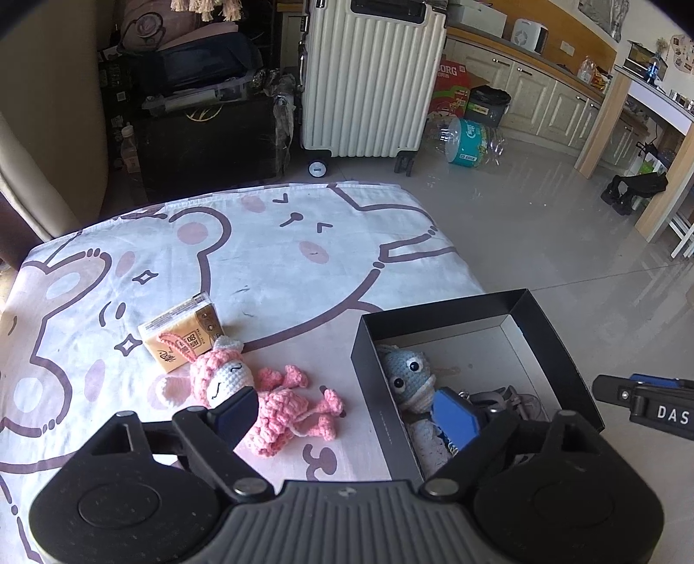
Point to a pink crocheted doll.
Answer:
(263, 398)

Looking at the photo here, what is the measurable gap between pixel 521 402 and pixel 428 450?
4.03 inches

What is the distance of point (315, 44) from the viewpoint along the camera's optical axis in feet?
1.818

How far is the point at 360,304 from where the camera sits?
365 mm

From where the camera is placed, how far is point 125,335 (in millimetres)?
303

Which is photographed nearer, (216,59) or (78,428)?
(78,428)

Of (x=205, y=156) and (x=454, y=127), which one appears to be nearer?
(x=205, y=156)

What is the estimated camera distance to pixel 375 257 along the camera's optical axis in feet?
1.369

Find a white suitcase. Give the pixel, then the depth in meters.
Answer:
(368, 83), 0.666 meters

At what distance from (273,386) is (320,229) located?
24.4cm

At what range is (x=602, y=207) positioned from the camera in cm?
114.9

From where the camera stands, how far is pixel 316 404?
0.275 meters

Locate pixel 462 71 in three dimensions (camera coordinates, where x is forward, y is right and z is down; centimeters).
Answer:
(92.0, 44.6, -94.5)

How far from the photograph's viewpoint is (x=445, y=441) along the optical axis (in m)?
0.238

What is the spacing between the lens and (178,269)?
1.213 ft

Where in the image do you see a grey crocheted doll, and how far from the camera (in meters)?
[409,378], 0.258 meters

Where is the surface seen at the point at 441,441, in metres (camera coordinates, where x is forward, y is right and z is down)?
(0.237, 0.076, 0.099)

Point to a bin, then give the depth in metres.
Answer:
(489,105), 0.993 metres

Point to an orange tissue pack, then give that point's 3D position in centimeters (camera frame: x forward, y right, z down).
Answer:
[184, 332], at (26.9, -14.6, 1.3)

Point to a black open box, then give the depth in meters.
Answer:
(558,343), 0.284 meters

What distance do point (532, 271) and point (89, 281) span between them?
923 millimetres

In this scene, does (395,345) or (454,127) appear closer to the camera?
(395,345)

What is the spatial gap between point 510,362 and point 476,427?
11.24 inches
